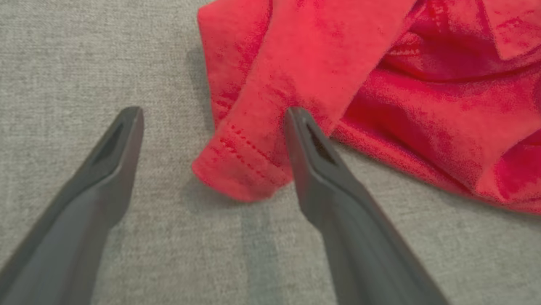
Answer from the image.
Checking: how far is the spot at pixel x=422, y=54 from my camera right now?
I'd estimate 14.7 centimetres.
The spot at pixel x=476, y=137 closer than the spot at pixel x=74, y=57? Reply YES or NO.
NO
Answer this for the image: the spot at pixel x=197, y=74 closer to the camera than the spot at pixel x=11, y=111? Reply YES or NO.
NO
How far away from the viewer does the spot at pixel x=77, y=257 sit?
It's roughly 6.6 centimetres from the lens.
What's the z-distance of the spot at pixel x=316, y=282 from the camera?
Around 12.6 centimetres.
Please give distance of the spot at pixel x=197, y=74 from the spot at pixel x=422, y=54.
The distance is about 8.9 centimetres.
